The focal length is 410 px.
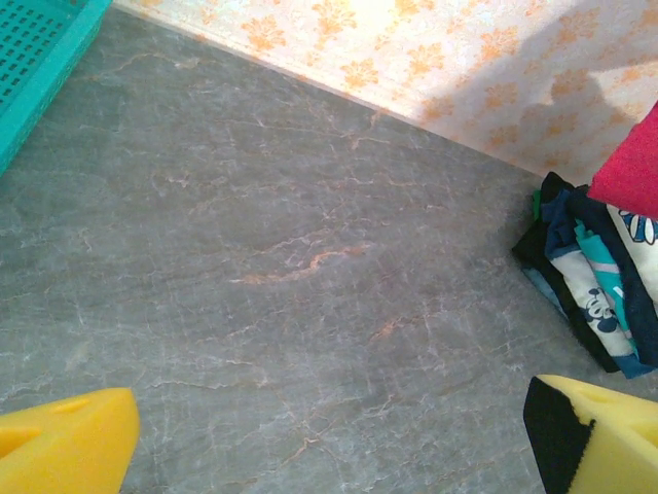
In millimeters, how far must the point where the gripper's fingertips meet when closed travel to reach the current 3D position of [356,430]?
338

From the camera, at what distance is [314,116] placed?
1.806ft

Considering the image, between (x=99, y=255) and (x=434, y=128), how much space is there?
530mm

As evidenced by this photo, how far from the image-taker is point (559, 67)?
22.37 inches

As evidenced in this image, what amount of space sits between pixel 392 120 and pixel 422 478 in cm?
48.2

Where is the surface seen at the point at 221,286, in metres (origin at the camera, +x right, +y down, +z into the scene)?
(-0.100, 0.038, 0.395)

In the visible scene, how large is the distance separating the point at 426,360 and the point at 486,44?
1.375 ft

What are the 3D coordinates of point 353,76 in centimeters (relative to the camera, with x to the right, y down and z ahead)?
(4.2, -24.6, 57.8)

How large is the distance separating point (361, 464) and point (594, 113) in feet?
2.101

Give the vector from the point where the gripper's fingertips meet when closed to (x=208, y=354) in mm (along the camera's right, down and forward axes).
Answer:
(-106, 61, 271)

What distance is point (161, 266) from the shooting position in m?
0.377

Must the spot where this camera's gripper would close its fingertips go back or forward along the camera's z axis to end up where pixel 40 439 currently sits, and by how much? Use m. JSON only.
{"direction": "back", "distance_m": 0.026}

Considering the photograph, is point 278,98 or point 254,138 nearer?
point 254,138

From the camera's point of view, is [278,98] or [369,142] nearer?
[278,98]

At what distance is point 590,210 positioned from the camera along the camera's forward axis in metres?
0.543

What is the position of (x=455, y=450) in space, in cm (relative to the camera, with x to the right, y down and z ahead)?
(14.4, 22.1, 43.9)

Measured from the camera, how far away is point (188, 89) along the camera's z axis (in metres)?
0.474

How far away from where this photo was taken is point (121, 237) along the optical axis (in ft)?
1.219

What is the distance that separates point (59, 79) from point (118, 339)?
0.214m

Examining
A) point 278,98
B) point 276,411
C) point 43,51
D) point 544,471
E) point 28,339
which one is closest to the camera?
point 544,471

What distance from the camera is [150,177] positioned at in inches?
16.05

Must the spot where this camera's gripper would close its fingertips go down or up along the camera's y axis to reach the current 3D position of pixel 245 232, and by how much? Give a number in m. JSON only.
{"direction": "up", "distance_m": 0.052}

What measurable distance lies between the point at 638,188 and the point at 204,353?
0.481m

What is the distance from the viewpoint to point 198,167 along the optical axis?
43.8 cm

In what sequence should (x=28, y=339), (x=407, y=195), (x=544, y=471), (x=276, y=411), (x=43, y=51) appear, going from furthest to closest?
(x=407, y=195), (x=43, y=51), (x=276, y=411), (x=28, y=339), (x=544, y=471)

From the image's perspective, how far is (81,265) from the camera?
34.7 cm

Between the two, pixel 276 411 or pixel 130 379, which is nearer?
pixel 130 379
